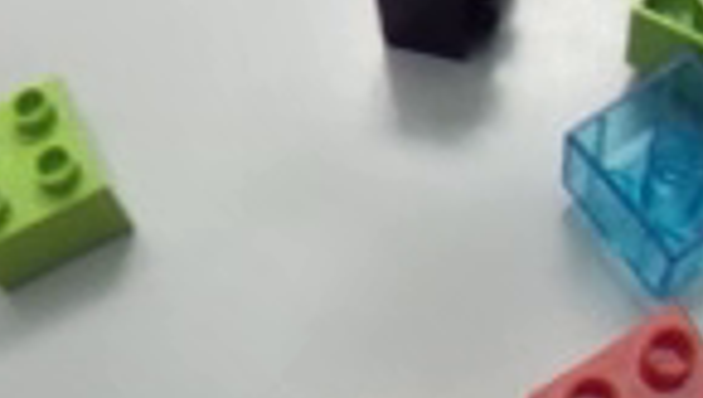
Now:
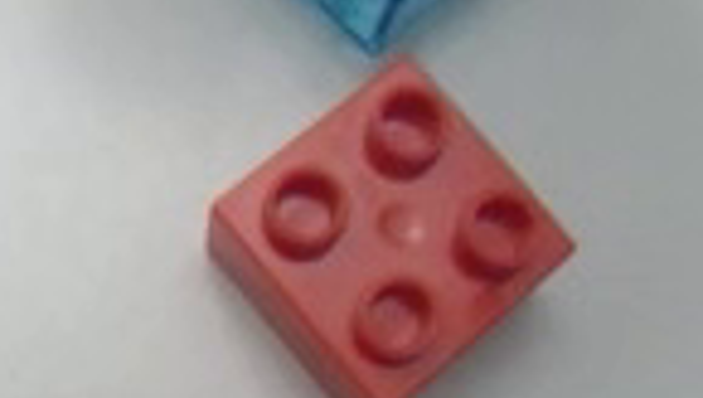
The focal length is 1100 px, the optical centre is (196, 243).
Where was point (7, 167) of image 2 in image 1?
[391, 356]
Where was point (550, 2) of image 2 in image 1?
out of view
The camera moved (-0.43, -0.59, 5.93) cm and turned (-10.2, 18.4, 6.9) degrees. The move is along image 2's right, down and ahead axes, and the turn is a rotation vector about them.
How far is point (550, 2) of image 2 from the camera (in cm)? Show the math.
In image 1: out of view, so can't triangulate
Estimated depth ≈ 15.3 cm
